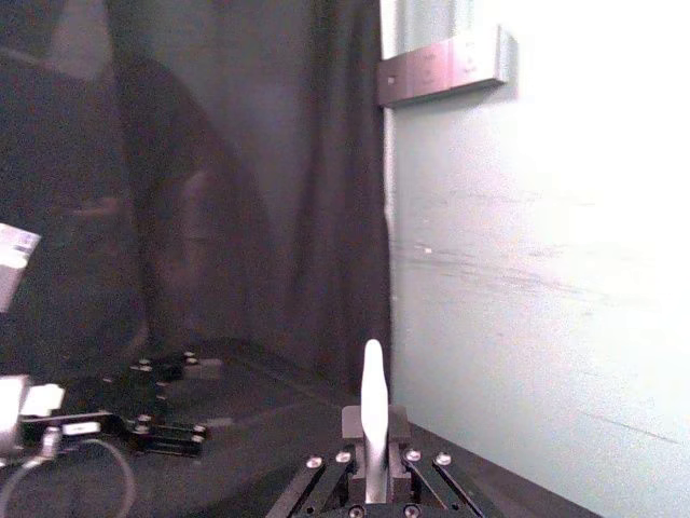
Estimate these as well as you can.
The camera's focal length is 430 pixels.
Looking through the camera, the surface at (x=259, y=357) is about 777 mm away.
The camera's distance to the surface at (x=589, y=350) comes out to 658 mm.
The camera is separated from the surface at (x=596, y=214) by 633 mm.
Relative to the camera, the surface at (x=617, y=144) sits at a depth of 604 mm.
